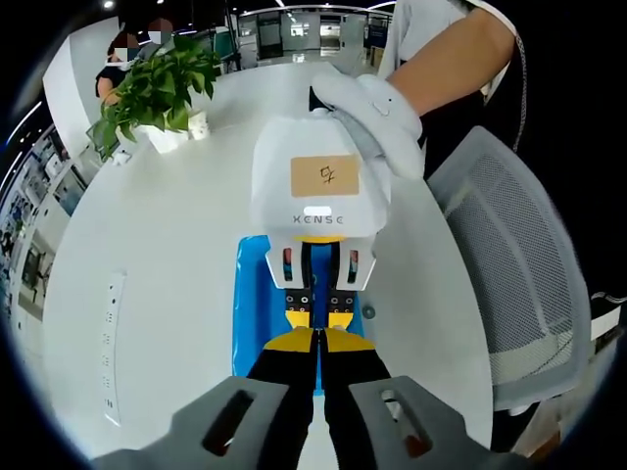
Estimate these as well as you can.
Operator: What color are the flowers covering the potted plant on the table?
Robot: The potted plant shows no flowers, just green leaves.
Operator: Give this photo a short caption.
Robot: Two grippers meeting tip to tip
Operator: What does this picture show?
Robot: A fisheye view over a white table shows a gloved hand holding a white gripper device whose tips meet those of the black and yellow gripper nearest the camera, with a blue object beneath them.
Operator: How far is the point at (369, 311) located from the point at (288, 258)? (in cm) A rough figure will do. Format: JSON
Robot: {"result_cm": 13}
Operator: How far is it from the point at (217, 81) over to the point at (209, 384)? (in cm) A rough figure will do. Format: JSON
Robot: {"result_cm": 152}
